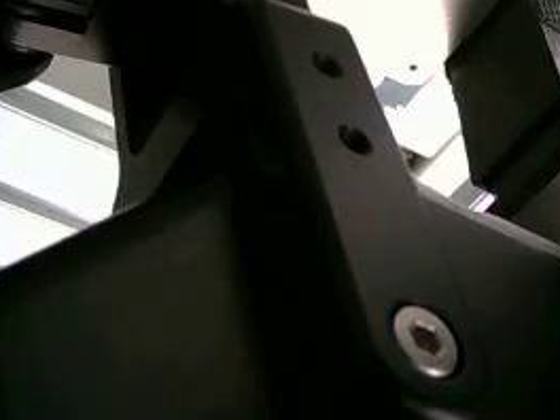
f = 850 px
[INFO] shallower of the surface at (495, 126) and the surface at (198, 346): surface at (198, 346)
[INFO] estimated depth of the surface at (64, 128) (centimeters): 25.1
[INFO] the surface at (459, 221) to the surface at (35, 189) straight line (centimeters): 19.5
[INFO] viewer distance to the surface at (35, 189) (centimeters): 26.8
[INFO] deeper object, the surface at (459, 221) vs the surface at (544, 119): surface at (544, 119)
[INFO] est. distance the surface at (378, 196) to the surface at (495, 126) (centimeters): 7.5
